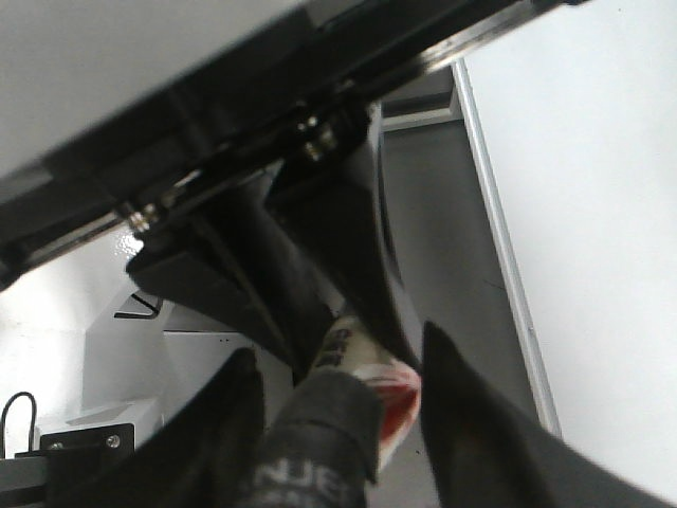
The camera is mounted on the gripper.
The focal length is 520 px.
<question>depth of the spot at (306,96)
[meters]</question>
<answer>0.093</answer>
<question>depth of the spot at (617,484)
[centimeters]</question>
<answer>6.3</answer>
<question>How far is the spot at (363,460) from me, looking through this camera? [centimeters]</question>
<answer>8.3</answer>
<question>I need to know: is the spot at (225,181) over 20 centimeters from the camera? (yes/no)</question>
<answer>No.</answer>
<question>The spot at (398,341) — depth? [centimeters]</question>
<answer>12.6</answer>
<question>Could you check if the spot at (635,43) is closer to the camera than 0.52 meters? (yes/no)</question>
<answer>Yes.</answer>
